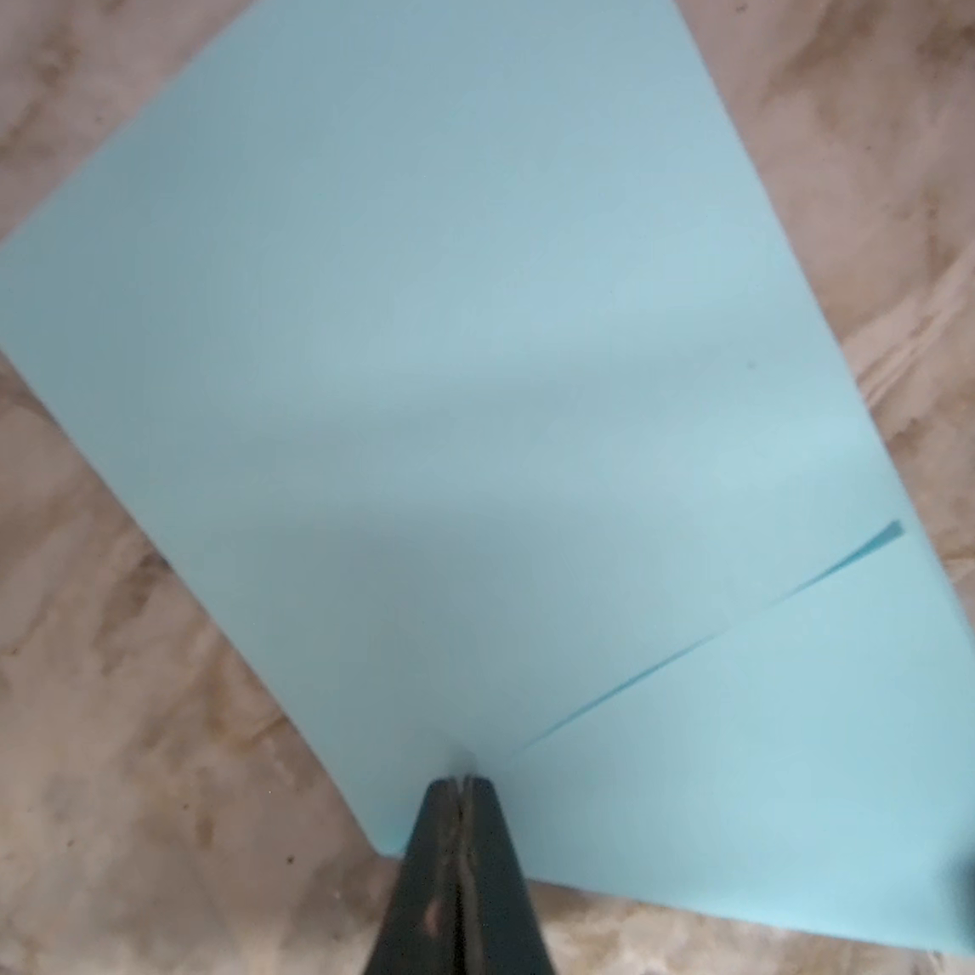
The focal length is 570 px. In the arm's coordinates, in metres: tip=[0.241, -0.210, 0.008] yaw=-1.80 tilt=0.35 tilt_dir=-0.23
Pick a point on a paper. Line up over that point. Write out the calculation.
Paper: pixel (405, 314)
Going straight down, the gripper lands at: (459, 810)
Offset right in the image ≈ -0.008 m
Offset up in the image ≈ 0.076 m
Image right, in the arm's axes = (cos(yaw), sin(yaw)) = (cos(-1.80), sin(-1.80)) = (-0.227, -0.974)
Image up, in the arm's axes = (-sin(yaw), cos(yaw)) = (0.974, -0.227)
Move = offset right × image right + offset up × image up = -0.008 × (-0.227, -0.974) + 0.076 × (0.974, -0.227) = (0.076, -0.009) m
Target = tip + move = (0.241, -0.210) + (0.076, -0.009) = (0.317, -0.219) m
Distance to move = √(0.076² + (-0.009)²) = 0.077 m
Lined up to begin with (within 0.02 m)? 0.077 ≥ 0.02, so no
